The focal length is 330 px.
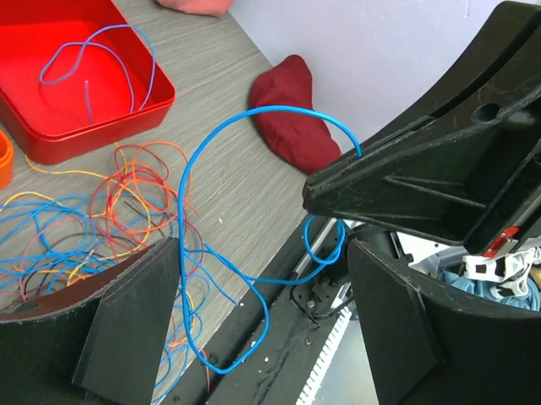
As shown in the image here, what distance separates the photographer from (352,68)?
65.1cm

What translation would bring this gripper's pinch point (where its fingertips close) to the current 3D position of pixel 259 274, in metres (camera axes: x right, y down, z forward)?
(-0.013, 0.084, 0.335)

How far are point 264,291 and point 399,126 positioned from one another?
382mm

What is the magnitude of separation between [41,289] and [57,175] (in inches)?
5.08

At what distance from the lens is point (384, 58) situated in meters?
0.613

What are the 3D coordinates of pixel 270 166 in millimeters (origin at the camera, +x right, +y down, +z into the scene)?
(-1, -65, 578)

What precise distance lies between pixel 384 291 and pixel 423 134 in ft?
0.236

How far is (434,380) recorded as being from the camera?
0.073 m

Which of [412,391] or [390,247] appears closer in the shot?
[412,391]

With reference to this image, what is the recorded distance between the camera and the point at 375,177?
0.143m

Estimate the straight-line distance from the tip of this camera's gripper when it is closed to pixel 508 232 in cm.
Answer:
11.2

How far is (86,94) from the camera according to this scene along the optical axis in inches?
16.76

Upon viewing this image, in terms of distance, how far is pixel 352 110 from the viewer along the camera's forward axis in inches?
27.42

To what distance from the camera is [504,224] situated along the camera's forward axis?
0.476ft

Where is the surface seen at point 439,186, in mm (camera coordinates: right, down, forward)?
(76, -8, 150)

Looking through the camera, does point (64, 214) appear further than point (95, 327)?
Yes

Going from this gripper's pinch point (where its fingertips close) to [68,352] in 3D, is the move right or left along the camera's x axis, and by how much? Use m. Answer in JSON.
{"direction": "left", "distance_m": 0.037}

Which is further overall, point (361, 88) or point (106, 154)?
point (361, 88)

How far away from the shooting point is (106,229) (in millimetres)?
380

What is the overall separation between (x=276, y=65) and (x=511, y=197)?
64.0 centimetres

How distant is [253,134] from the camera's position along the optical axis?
0.582 metres

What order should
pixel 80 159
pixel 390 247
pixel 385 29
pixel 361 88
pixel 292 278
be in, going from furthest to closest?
pixel 361 88
pixel 385 29
pixel 292 278
pixel 390 247
pixel 80 159

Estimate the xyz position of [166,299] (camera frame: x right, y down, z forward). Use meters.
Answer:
(-0.040, 0.037, 0.127)

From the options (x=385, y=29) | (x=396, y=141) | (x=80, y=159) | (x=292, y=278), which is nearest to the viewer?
(x=396, y=141)

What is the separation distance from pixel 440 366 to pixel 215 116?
524 millimetres

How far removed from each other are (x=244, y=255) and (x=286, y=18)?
48.9 cm

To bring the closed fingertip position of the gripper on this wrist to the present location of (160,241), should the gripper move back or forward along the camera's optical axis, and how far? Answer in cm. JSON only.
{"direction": "back", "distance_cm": 2.0}
